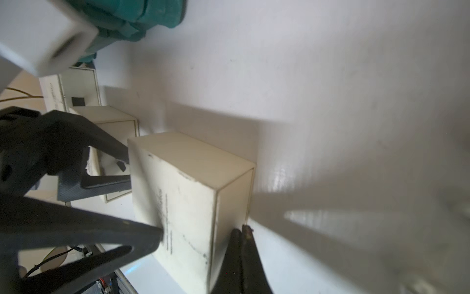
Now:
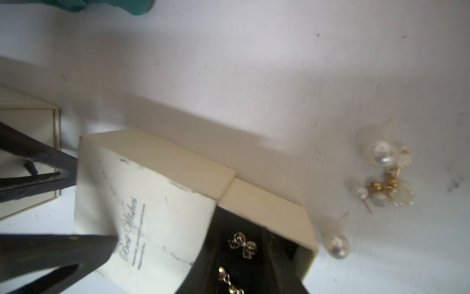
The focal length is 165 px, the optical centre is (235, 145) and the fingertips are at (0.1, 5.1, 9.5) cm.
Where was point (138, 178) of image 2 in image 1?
[159, 170]
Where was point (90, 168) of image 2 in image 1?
[141, 166]
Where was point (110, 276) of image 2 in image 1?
[156, 258]
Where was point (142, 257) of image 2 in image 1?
[171, 243]
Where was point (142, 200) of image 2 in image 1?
[164, 190]
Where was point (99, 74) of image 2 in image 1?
[156, 87]
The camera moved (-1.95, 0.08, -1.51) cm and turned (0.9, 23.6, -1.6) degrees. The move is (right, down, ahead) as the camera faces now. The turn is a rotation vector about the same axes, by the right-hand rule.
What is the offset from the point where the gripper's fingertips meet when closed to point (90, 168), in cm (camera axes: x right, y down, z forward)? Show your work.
Match in image 1: (141, 166)
Lens distortion: small
Corrected for the turn = (141, 166) rotated by (-0.9, -23.6, 1.6) degrees = (12, 174)
Parallax in x = 12 - 90 = -78 px
Pixels from centre = 12 - 235 = -223 px
Depth = (focal length · move right - pixels from centre · move ahead) / parallax = (165 · (-1.95) - (-223) · (-1.51)) / (-78) = (-321.75 - 336.73) / (-78) = -658.48 / (-78) = 8.4 cm
Right of the camera = (x - centre x) · depth / focal length = (90 - 235) · 8.4 / 165 = -7.4 cm
Down from the camera = (y - centre y) · depth / focal length = (168 - 145) · 8.4 / 165 = 1.2 cm
Offset = (right, down, depth) - fingertips = (-7.4, 1.2, 8.4) - (0.1, 5.1, 9.5) = (-7.5, -3.9, -1.1) cm
Between the fingers? no
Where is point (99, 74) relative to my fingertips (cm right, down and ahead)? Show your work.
Match in image 1: (156, 87)
Lens distortion: small
Corrected for the turn = (156, 87) rotated by (-0.9, -23.6, 1.6) degrees = (48, 65)
Parallax in x = 48 - 99 = -51 px
Pixels from centre = 48 - 235 = -187 px
Depth = (focal length · move right - pixels from centre · move ahead) / parallax = (165 · (-1.95) - (-187) · (-1.51)) / (-51) = (-321.75 - 282.37) / (-51) = -604.12 / (-51) = 11.8 cm
Right of the camera ≈ -9.8 cm
Down from the camera ≈ -4.8 cm
Offset = (right, down, depth) - fingertips = (-9.8, -4.8, 11.8) - (0.1, 5.1, 9.5) = (-9.9, -9.9, 2.3) cm
Between the fingers? no
